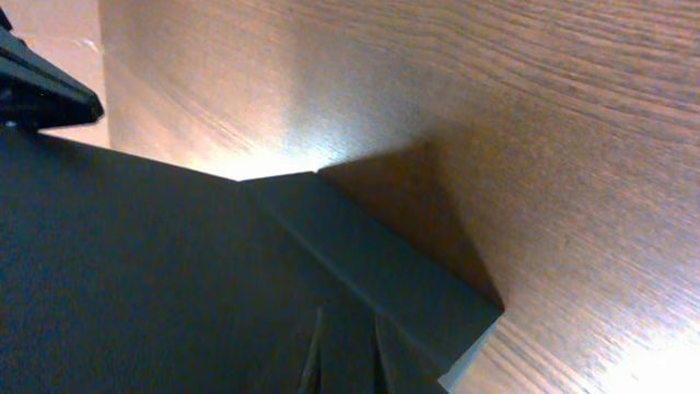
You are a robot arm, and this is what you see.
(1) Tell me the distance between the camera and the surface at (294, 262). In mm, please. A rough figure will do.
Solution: 205 millimetres or so.
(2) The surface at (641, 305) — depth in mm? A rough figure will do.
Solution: The camera is 182 millimetres from the surface at (641, 305).
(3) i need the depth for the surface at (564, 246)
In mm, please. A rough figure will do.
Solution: Estimated at 202 millimetres.
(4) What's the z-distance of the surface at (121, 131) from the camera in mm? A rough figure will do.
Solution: 778 millimetres.
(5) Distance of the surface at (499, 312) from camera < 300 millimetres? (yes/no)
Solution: yes
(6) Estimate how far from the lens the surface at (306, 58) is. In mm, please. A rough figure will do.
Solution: The depth is 324 millimetres.
